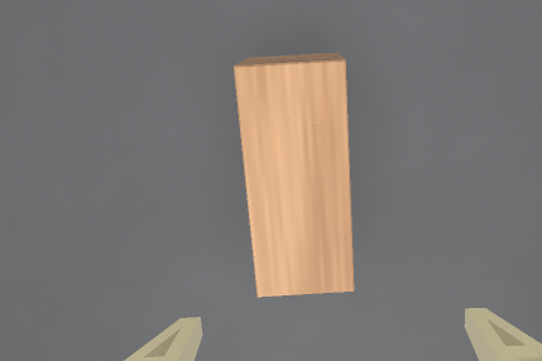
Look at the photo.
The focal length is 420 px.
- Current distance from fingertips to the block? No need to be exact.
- 7 cm
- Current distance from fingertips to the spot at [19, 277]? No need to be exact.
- 21 cm
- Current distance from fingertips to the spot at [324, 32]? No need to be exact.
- 14 cm
